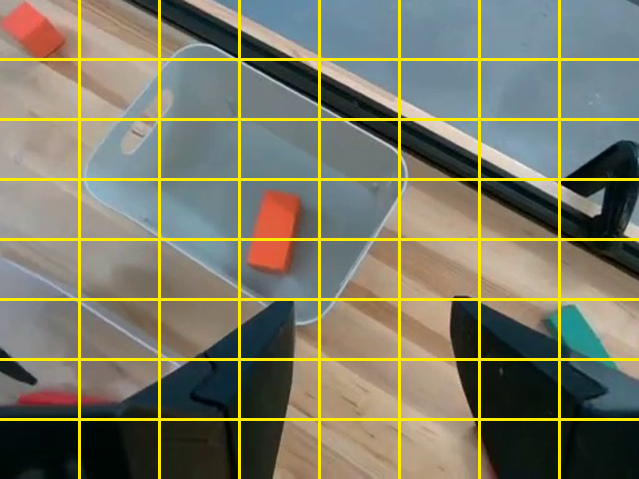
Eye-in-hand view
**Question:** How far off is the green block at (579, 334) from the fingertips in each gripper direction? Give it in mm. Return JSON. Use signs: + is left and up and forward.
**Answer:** {"left_mm": -178, "up_mm": -130, "forward_mm": 191}

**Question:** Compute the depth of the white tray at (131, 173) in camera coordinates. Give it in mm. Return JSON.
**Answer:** {"result_mm": 338}

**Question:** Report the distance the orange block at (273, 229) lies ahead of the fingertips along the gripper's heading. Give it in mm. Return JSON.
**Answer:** {"result_mm": 220}

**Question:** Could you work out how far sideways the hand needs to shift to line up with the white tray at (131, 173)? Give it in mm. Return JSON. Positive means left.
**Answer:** {"left_mm": 173}

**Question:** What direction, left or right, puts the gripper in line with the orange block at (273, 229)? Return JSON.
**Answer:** {"result": "left"}

